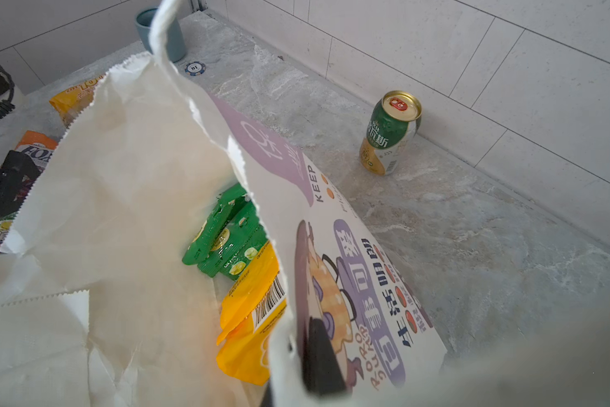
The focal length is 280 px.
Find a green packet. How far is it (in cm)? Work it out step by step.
Position in the image: (243, 225)
Edge pixels: (221, 231), (243, 251)
Size in the image = √((243 - 221)² + (251 - 231)²) = 30 px
Actual size ≈ 3.4 cm
Distance = focal length · actual size / size in the image = 280 · 3.4 / 30 = 31.7 cm
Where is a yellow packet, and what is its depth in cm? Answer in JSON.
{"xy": [243, 361], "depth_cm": 25.0}
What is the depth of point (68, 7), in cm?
53.8
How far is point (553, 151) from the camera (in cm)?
40.4
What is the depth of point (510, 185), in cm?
47.4
